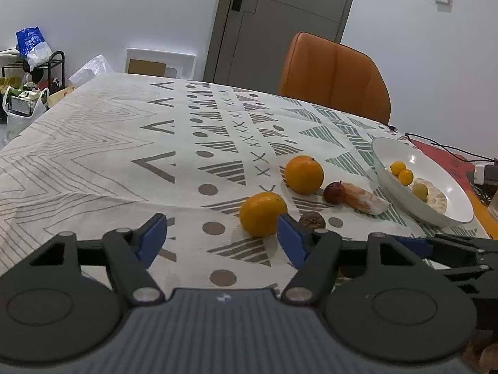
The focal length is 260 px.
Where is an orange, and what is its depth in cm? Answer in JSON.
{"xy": [259, 212], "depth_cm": 19.1}
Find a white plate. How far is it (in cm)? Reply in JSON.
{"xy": [387, 151], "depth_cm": 36.5}
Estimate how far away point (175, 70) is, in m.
1.622
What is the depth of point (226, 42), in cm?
157.1
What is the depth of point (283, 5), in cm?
145.8
